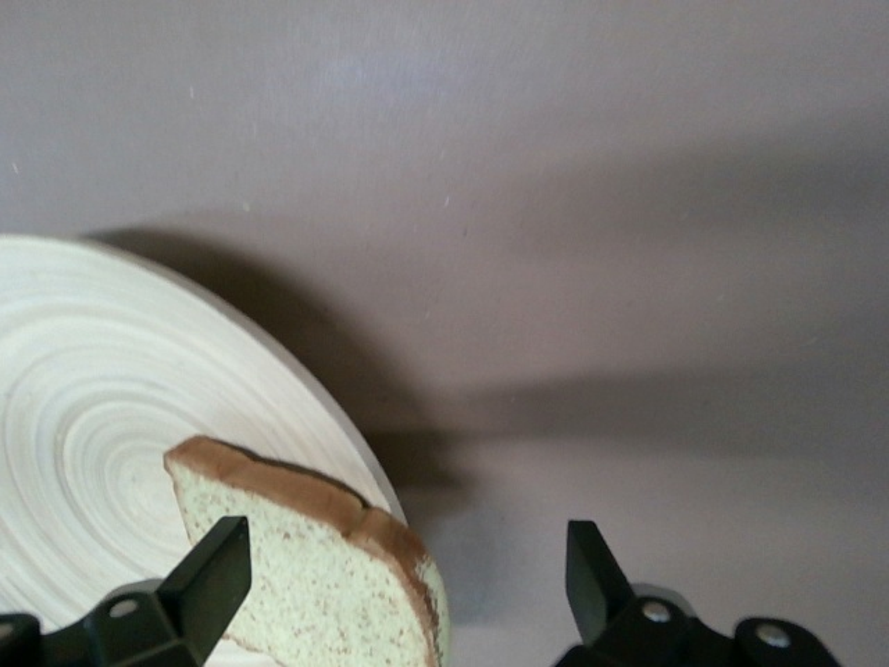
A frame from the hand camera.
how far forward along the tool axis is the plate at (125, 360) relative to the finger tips Around 87 millimetres.
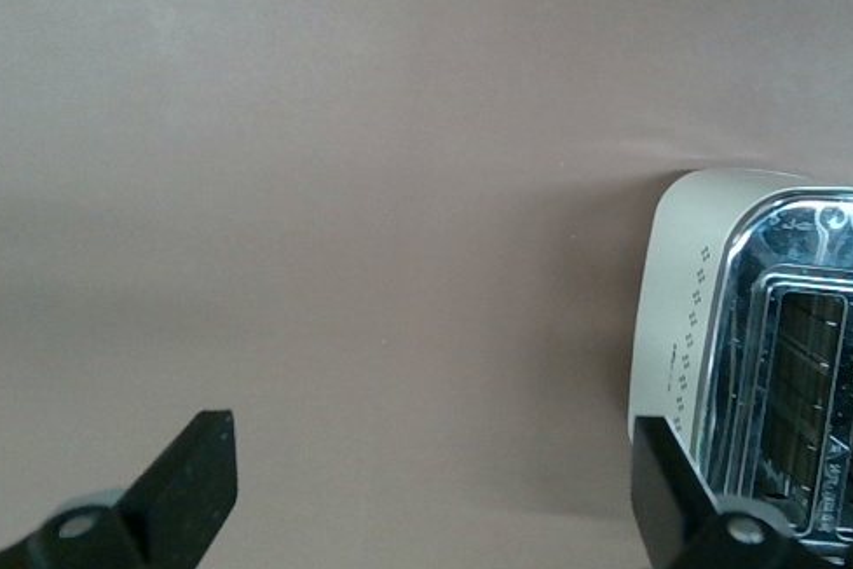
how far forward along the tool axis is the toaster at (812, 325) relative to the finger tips Around 218 millimetres.
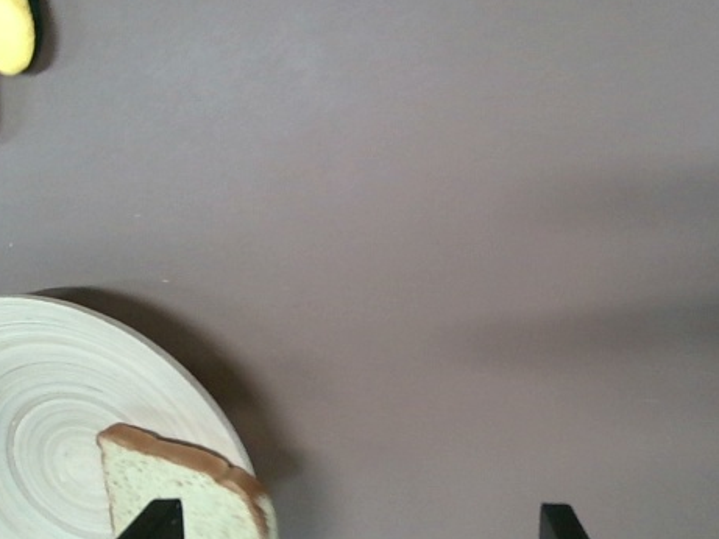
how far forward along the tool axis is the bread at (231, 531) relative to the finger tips Around 225 millimetres.
